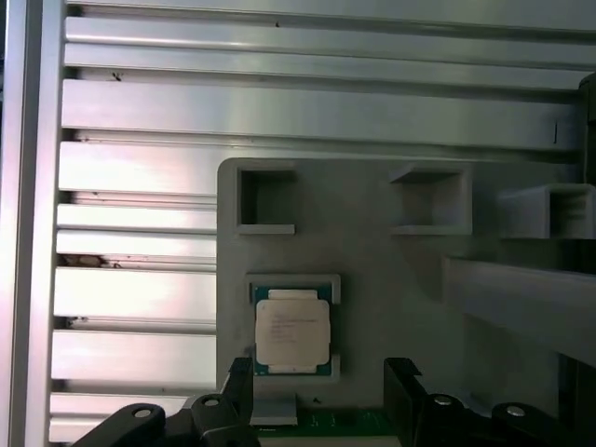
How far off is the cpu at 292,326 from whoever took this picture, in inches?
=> 8.4 in
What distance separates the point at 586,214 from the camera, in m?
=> 0.197 m
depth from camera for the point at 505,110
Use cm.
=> 23.9 cm
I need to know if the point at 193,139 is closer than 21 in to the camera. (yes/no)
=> yes
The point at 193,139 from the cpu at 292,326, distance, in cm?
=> 13.2 cm
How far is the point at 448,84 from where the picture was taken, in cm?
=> 23.9 cm
